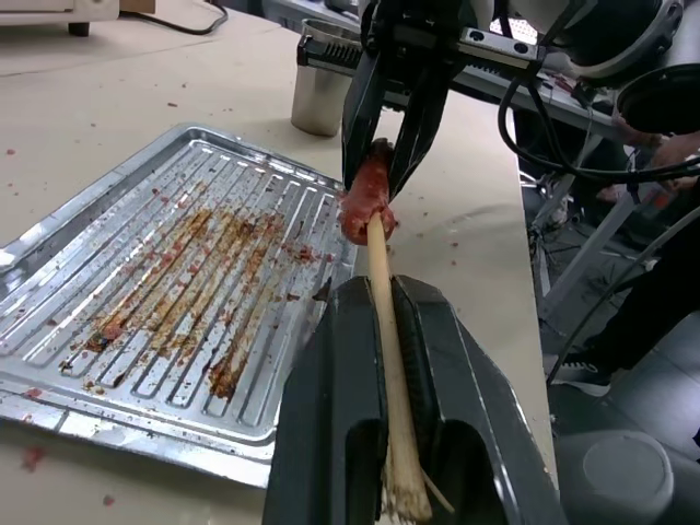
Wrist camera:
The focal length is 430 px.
point <70, 188> depth from viewpoint	238 millimetres
estimated depth of point <645, 503>	297 millimetres
line length point <45, 296> to point <78, 343>	29 millimetres
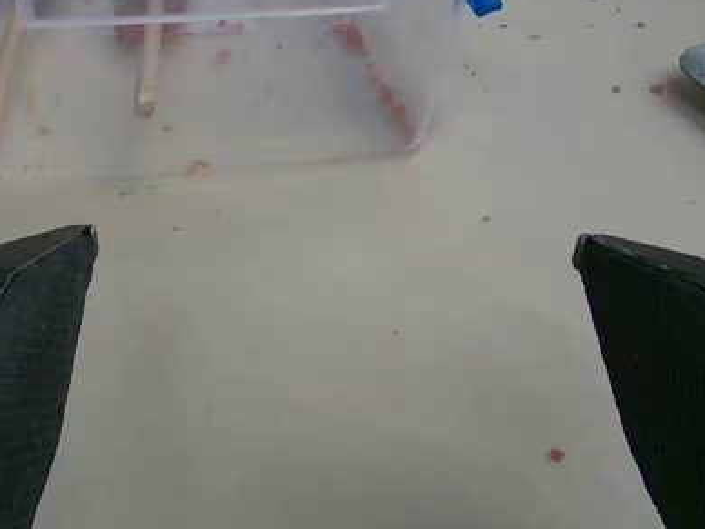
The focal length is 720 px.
point <333, 360> depth from viewpoint	136 millimetres
estimated depth of point <258, 435>	122 millimetres
line length point <355, 44> to point <278, 179>	40 millimetres
